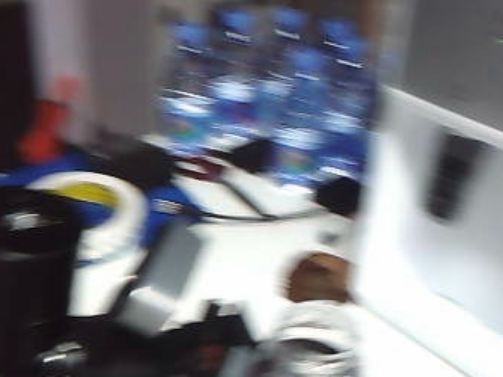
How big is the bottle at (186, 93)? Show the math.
Physical size ≈ 16.5 cm
Edge pixels: (186, 23), (186, 156)
Size in the image = 156 - 23 = 133 px
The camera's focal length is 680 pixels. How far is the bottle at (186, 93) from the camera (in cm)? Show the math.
Distance from the camera = focal length · physical size / size in the image = 680 · 16.5 / 133 = 84.4 cm
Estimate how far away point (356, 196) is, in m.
0.83
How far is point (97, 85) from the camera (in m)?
2.35
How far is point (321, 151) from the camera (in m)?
0.85
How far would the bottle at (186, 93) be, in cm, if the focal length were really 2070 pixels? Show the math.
Distance from the camera = focal length · physical size / size in the image = 2070 · 16.5 / 133 = 256.8 cm
